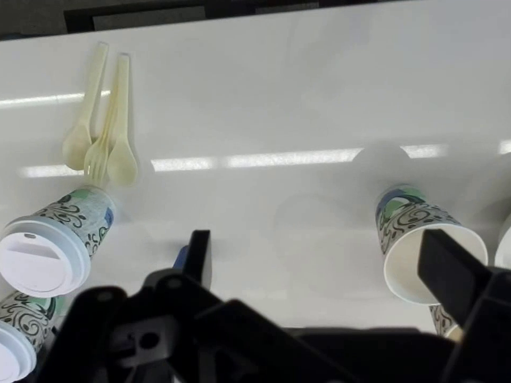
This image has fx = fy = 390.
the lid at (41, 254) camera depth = 36.7 cm.
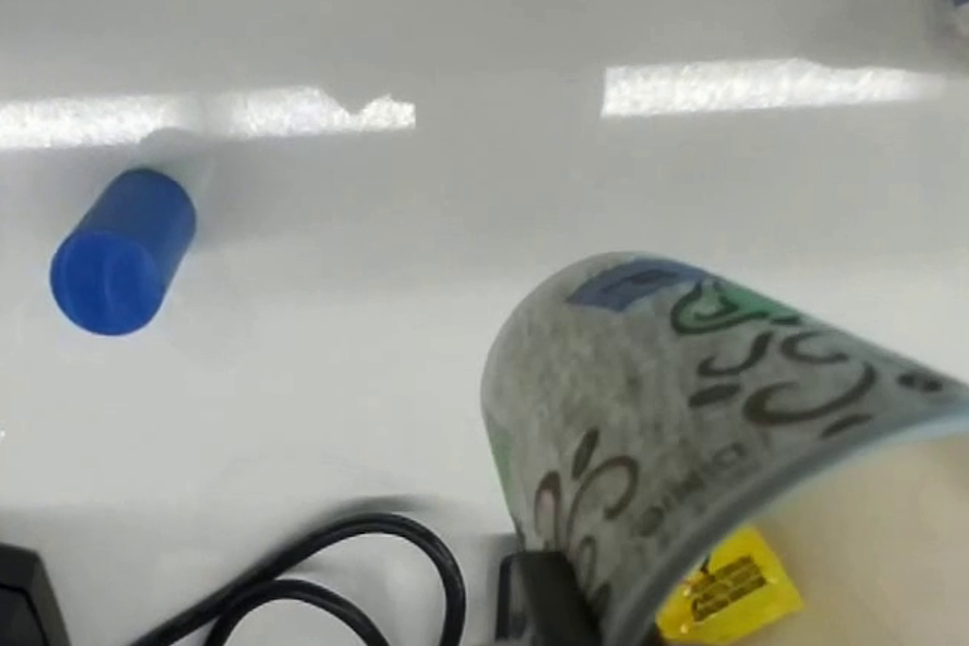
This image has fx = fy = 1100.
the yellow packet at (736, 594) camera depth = 20.4 cm.
